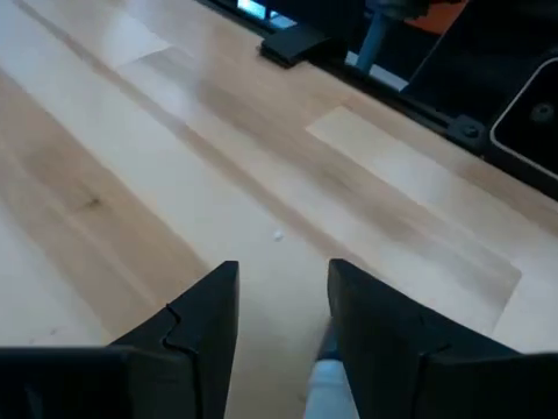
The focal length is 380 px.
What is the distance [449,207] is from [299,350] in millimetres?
96

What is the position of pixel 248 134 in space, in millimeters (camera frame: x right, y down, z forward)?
(-15, -36, 179)

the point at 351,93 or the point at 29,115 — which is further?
the point at 351,93

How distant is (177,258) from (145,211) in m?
0.025

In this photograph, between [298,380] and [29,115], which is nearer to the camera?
[298,380]

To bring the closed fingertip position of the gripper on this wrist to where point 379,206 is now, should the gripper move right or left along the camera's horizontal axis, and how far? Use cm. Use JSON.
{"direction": "right", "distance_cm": 4.0}

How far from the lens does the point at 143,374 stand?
3.7 centimetres

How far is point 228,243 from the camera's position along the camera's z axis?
0.448 ft

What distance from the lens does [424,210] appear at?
0.541ft

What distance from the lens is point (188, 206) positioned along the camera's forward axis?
14.5 centimetres

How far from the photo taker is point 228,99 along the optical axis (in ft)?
0.641

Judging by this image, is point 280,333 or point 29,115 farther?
point 29,115

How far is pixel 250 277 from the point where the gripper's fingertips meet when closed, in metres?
0.023

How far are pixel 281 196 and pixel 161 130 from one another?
0.065m

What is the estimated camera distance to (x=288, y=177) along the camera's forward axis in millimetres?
164

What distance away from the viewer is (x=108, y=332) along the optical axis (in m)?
0.109

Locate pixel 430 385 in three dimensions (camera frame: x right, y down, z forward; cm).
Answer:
(2.3, 2.7, 5.8)

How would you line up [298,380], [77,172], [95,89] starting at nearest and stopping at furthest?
[298,380] < [77,172] < [95,89]

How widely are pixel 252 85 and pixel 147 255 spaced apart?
0.393 ft

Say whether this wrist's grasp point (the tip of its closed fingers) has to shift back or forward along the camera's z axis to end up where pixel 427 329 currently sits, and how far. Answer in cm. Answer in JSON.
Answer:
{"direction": "back", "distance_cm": 4.3}

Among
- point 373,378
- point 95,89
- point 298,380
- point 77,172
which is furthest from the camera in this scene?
point 95,89

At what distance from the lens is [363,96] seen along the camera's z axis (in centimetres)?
21.7

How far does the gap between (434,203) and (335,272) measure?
0.293 ft

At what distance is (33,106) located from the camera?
0.167 meters

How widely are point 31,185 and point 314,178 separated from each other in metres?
0.114

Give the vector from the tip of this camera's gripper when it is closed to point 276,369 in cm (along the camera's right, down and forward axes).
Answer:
(-0.3, 2.7, 0.1)

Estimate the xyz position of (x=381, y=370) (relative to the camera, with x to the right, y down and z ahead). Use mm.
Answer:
(20, 31, 74)
